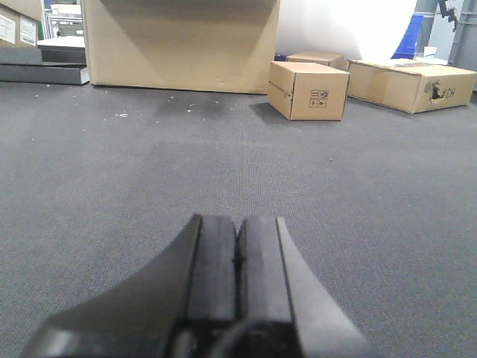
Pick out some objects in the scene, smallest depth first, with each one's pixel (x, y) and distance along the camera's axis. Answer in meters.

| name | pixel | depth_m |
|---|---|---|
| small brown cardboard box | [299, 91] | 0.700 |
| large cardboard box | [405, 85] | 0.828 |
| large cardboard box | [223, 45] | 0.877 |
| small brown cardboard box | [337, 61] | 0.941 |
| white plastic roll | [367, 30] | 1.038 |

